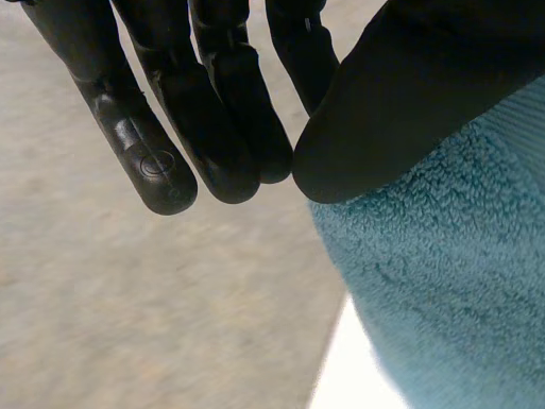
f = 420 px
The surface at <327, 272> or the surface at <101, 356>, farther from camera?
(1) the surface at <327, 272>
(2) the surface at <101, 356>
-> (1)
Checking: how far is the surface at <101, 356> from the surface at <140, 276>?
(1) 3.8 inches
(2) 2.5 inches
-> (1)
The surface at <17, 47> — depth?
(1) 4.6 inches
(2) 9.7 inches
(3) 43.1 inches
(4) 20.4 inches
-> (4)
